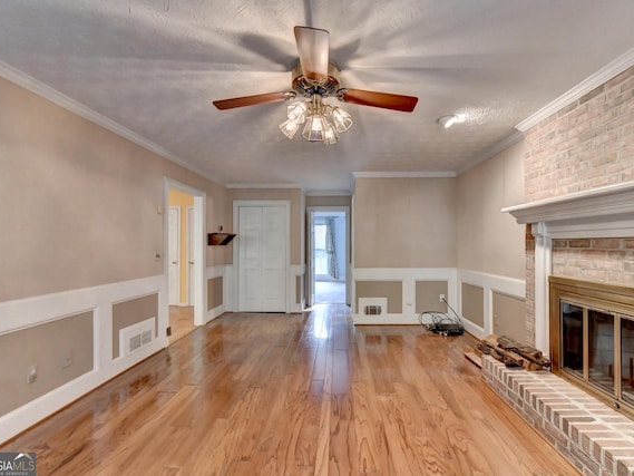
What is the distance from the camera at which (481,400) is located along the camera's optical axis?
257cm

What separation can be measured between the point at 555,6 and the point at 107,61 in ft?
7.89

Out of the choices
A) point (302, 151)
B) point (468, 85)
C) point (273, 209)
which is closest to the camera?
point (468, 85)

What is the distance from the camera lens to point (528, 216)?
2732 millimetres

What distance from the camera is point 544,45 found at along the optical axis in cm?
182

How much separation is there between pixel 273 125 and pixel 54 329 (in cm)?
233

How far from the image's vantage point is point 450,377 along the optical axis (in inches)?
119

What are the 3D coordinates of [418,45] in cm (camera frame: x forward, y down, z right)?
(182, -106, 56)

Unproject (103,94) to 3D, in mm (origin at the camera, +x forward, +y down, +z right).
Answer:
(2443, -1043, -1550)

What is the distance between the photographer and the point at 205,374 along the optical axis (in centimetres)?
316

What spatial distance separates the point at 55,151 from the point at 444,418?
3.40 m

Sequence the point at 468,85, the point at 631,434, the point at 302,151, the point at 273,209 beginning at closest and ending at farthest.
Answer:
the point at 631,434, the point at 468,85, the point at 302,151, the point at 273,209

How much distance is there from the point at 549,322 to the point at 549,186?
3.62ft

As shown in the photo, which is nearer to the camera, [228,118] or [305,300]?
[228,118]

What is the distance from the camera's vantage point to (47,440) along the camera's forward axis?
6.89 ft

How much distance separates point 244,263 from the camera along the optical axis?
6053mm

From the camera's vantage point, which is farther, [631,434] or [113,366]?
[113,366]

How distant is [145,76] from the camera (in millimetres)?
2182

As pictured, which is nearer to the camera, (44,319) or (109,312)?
(44,319)

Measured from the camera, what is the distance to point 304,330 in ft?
15.7

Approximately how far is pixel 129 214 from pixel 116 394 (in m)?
1.62

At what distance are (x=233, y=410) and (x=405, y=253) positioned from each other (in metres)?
3.40

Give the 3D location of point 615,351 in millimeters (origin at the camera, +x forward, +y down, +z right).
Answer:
(2058, 713, 1873)
